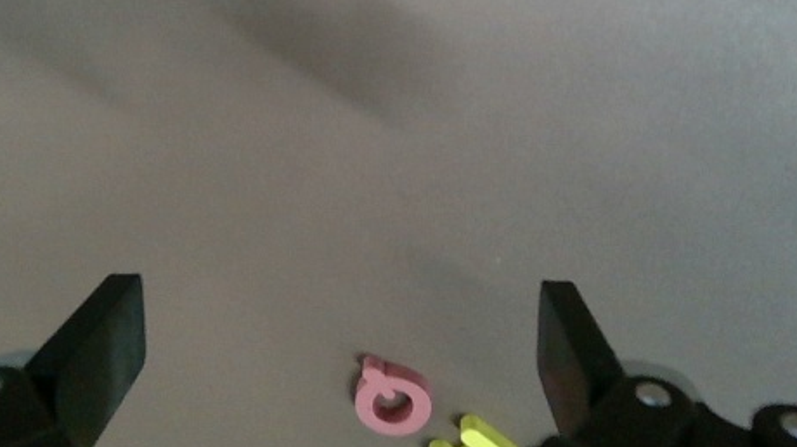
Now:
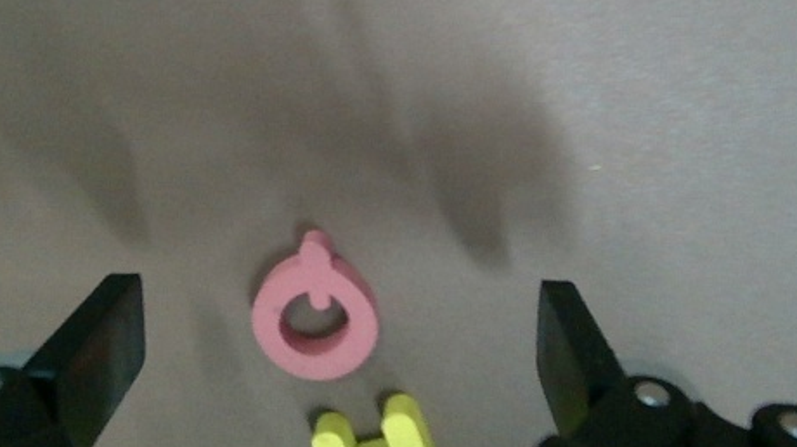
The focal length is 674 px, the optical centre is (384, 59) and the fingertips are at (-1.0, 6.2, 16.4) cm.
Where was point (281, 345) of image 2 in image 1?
[381, 422]
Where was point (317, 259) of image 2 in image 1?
[374, 374]
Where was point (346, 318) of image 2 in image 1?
[409, 398]
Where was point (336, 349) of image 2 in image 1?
[412, 414]
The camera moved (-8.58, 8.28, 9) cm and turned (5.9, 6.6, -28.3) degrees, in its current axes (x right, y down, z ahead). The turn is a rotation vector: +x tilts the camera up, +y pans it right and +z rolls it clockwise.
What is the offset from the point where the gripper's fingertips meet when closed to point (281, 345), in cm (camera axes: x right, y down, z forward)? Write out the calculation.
Match in image 1: (381, 422)
Lens distortion: small
Corrected for the turn = (381, 422) rotated by (-5.9, -6.6, 28.3) degrees = (98, 455)
Shift in x = 98 - 281 = -183 px
Pixels from centre = 98 - 384 = -286 px
Depth = (focal length * move right - pixels from centre * move ahead) / shift = (674 * (-8.58) - (-286) * 9) / (-183) = (-5782.92 - (-2574)) / (-183) = -3208.92 / (-183) = 17.5 cm
Right of the camera = (x - centre x) * depth / focal length = (281 - 384) * 17.5 / 674 = -2.7 cm
Down from the camera = (y - centre y) * depth / focal length = (345 - 59) * 17.5 / 674 = 7.4 cm
From the fingertips = (right, down, depth) - fingertips = (-2.7, 7.4, 17.5) - (-1.0, 6.2, 16.4) = (-1.7, 1.2, 1.1) cm
Would closing now pinch that exact spot? maybe
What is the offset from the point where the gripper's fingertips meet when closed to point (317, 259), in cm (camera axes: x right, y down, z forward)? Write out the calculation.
Match in image 1: (374, 374)
Lens distortion: small
Corrected for the turn = (374, 374) rotated by (-5.9, -6.6, 28.3) degrees = (118, 402)
Shift in x = 118 - 317 = -199 px
Pixels from centre = 118 - 384 = -266 px
Depth = (focal length * move right - pixels from centre * move ahead) / shift = (674 * (-8.58) - (-266) * 9) / (-199) = (-5782.92 - (-2394)) / (-199) = -3388.92 / (-199) = 17.0 cm
Right of the camera = (x - centre x) * depth / focal length = (317 - 384) * 17.0 / 674 = -1.7 cm
Down from the camera = (y - centre y) * depth / focal length = (259 - 59) * 17.0 / 674 = 5.0 cm
From the fingertips = (right, down, depth) - fingertips = (-1.7, 5.0, 17.0) - (-1.0, 6.2, 16.4) = (-0.7, -1.2, 0.6) cm
Would closing now pinch that exact spot? maybe
